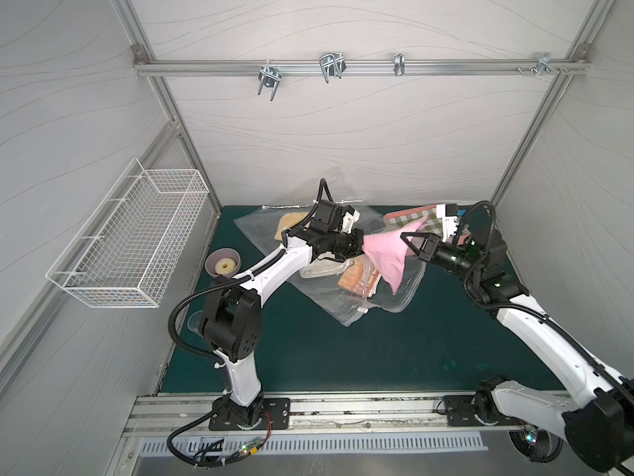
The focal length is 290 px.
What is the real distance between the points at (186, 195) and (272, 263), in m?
0.33
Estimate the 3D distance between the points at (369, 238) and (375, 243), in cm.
2.4
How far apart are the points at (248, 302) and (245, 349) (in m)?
0.09
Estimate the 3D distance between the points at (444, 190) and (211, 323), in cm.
101.9
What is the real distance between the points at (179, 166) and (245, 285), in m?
0.71
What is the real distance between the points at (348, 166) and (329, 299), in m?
0.53
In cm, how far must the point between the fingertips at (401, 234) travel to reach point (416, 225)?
4.3
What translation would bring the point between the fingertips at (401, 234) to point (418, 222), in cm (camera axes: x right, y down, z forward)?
4.0, -3.0, -0.8
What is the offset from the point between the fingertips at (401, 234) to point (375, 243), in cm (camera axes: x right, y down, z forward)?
-6.6, 2.4, 2.2
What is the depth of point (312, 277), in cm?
101.4
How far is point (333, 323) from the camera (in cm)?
79.2
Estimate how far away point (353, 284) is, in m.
0.97
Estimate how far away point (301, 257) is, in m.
0.61
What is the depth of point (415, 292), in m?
0.92
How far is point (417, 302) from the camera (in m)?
0.92
